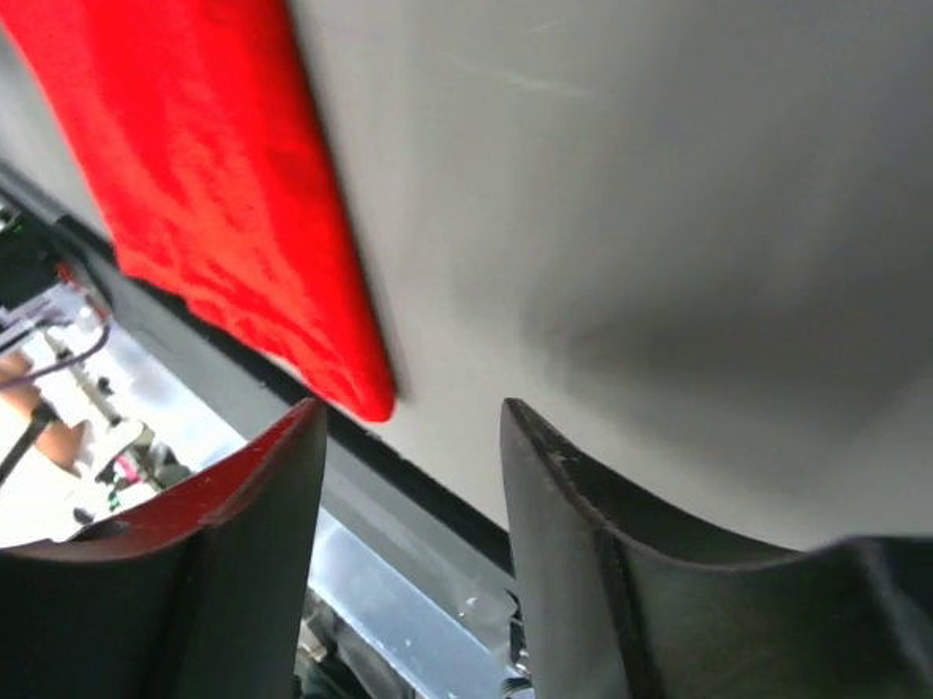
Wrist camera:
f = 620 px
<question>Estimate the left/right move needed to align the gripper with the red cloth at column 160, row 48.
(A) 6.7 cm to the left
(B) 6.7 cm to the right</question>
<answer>(A)</answer>
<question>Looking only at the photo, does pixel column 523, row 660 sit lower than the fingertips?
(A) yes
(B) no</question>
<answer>(A)</answer>
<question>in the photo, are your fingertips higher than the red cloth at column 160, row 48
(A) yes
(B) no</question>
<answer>(B)</answer>
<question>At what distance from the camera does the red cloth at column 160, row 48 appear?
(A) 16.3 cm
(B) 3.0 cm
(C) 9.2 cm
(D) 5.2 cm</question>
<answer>(A)</answer>
